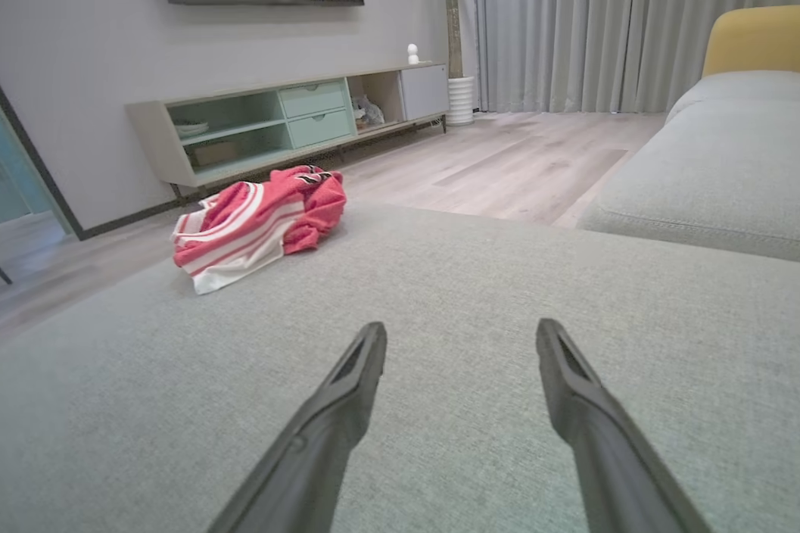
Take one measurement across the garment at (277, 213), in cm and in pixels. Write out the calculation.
Actual size: about 18.0 cm
Opposite edges: (173, 258), (341, 187)
Size in the image = sqrt((341 - 173)^2 + (258 - 187)^2) = 182 px
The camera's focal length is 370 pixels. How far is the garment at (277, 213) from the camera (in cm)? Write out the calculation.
Distance from the camera = focal length * actual size / size in the image = 370 * 18.0 / 182 = 36.6 cm
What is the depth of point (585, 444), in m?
0.073
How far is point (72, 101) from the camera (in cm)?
148.3
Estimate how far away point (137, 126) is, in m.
1.655
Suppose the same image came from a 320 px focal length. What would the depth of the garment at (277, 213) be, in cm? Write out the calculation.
Distance from the camera = focal length * actual size / size in the image = 320 * 18.0 / 182 = 31.6 cm
